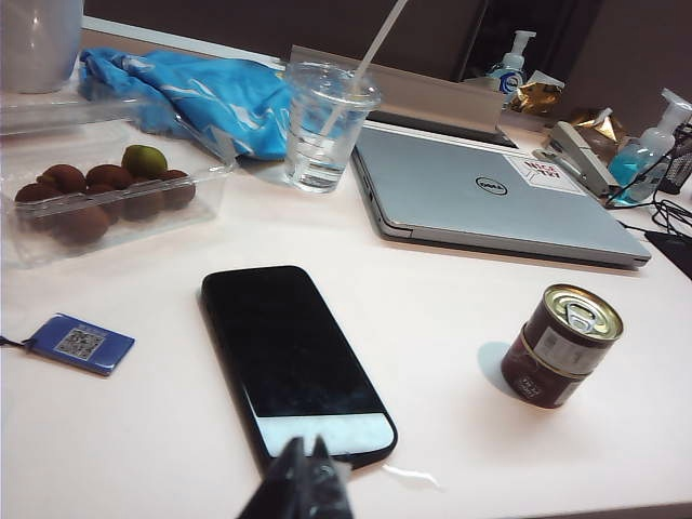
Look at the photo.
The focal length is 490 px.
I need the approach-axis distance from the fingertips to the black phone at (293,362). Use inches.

Something like 7.0 inches.

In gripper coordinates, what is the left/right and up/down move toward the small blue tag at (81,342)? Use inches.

You'd move 6.0 inches left and 4.0 inches down.

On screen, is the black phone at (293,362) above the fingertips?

Yes.

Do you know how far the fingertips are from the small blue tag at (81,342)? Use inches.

Approximately 9.7 inches.

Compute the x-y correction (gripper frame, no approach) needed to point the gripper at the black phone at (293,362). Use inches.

It's 1.3 inches left and 5.1 inches down in the gripper's frame.

